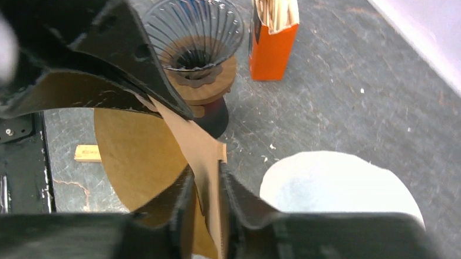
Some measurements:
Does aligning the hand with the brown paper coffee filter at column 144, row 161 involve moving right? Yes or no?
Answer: no
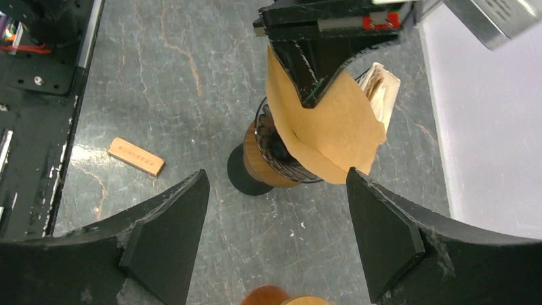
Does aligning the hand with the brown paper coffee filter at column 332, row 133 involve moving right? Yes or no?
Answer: yes
